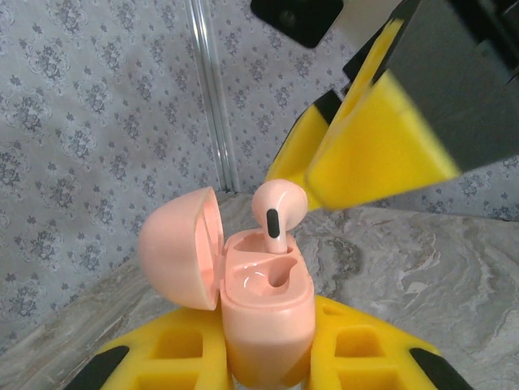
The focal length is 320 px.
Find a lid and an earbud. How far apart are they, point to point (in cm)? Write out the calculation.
Lid: at (181, 237), depth ~ 6.3 cm
Earbud: at (280, 202), depth ~ 8.6 cm
Gap across the image ~ 2.2 cm
Depth gap = 8.6 - 6.3 = 2.3 cm
Distance = sqrt(gap across the image**2 + depth gap**2) = sqrt(2.2**2 + 2.3**2) = 3.2 cm
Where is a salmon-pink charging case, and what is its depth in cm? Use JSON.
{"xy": [265, 288], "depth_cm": 7.2}
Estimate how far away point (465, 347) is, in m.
0.36
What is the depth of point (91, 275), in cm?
57.6
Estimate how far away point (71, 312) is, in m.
0.50
